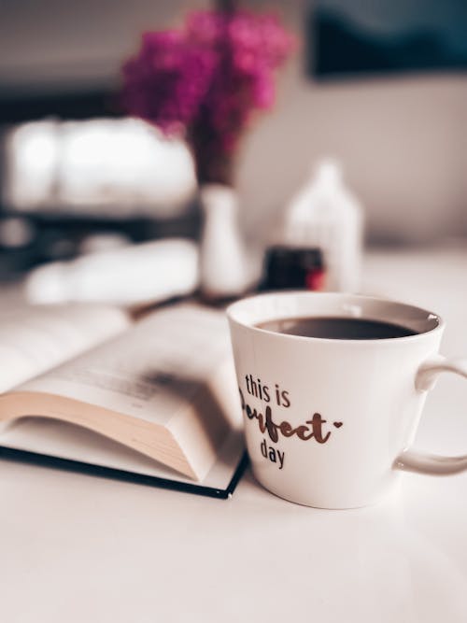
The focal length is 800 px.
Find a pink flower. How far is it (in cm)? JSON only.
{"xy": [206, 76], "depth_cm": 72.5}
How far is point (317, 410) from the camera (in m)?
0.398
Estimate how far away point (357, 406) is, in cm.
39.6
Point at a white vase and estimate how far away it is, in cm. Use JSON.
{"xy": [221, 244], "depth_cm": 77.2}
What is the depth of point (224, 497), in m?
0.416
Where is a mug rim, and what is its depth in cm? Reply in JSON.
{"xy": [337, 298], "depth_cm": 46.1}
